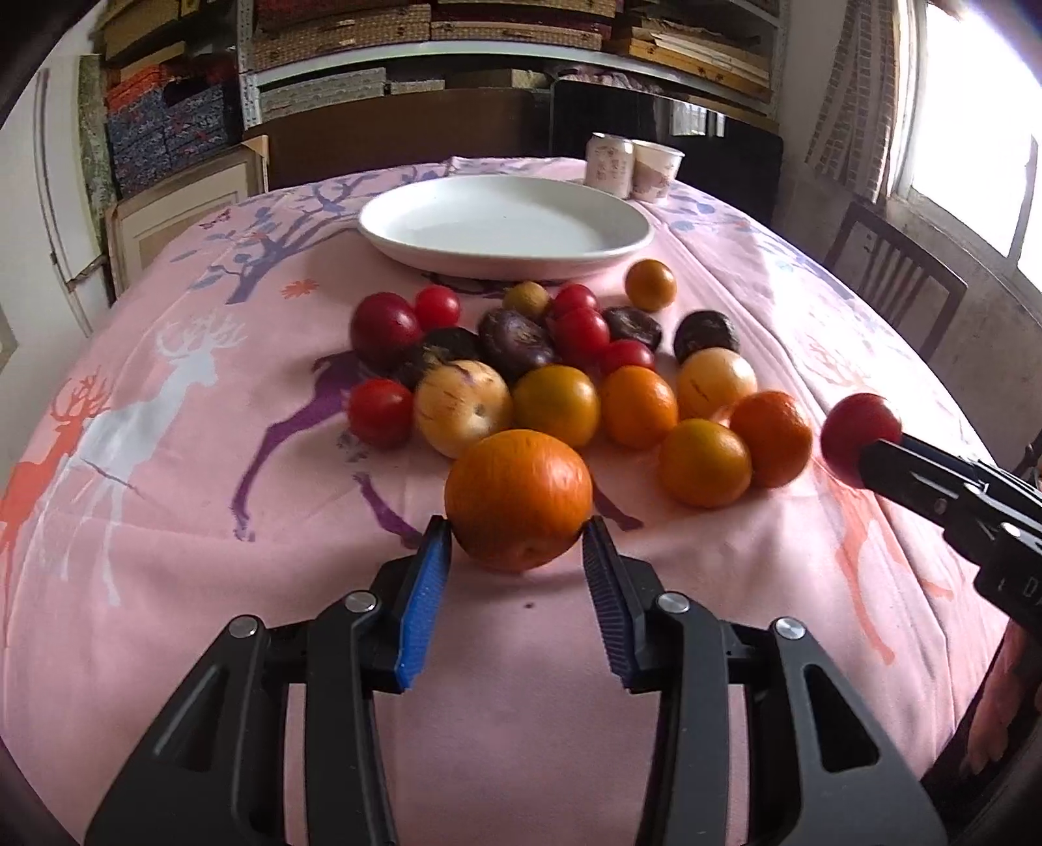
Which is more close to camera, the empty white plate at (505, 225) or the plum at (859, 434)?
The plum, I think.
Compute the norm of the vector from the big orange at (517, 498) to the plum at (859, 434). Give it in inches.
Around 5.1 in, point to point.
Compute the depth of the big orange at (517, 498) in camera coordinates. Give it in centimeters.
About 10.6 cm from the camera.
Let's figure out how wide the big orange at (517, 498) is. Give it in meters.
Around 0.043 m across.
